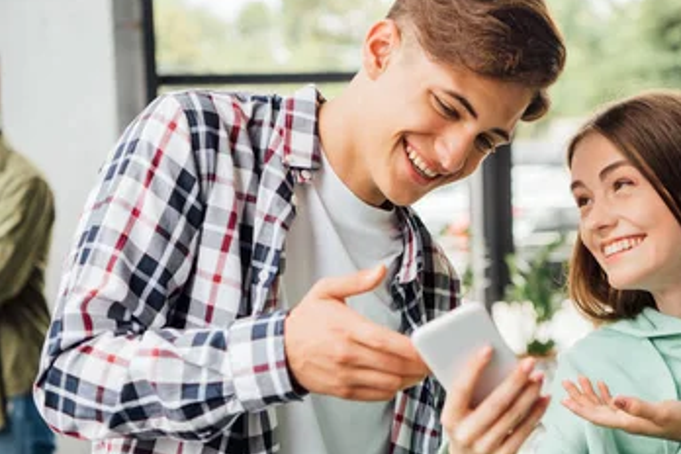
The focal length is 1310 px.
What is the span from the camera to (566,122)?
171 inches

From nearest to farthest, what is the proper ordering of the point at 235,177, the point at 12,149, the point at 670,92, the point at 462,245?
the point at 235,177, the point at 670,92, the point at 12,149, the point at 462,245

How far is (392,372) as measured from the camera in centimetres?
107

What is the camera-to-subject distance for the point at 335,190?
1373 millimetres

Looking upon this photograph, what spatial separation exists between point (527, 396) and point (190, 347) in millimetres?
295

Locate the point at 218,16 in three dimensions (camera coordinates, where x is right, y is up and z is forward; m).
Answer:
(-0.38, 0.65, 4.08)

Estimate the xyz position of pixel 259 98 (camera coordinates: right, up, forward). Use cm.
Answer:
(-8, 13, 137)

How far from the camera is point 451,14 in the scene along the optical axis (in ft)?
4.21

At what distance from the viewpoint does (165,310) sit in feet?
3.93

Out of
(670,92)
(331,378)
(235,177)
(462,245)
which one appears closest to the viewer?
(331,378)

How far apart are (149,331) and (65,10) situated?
103 inches

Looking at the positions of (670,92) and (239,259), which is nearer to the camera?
(239,259)

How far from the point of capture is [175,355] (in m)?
1.11

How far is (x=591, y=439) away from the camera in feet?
4.88

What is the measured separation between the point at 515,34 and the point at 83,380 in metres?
0.53

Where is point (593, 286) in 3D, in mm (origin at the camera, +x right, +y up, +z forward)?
(327, -77, 1671)

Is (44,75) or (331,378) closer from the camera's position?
(331,378)

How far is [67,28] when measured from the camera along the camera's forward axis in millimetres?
3593

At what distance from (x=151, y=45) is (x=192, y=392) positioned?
2.94 metres

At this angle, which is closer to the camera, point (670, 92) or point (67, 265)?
point (67, 265)

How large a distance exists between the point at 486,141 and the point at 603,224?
27cm

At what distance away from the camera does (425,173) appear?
131 cm

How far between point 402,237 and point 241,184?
0.76ft
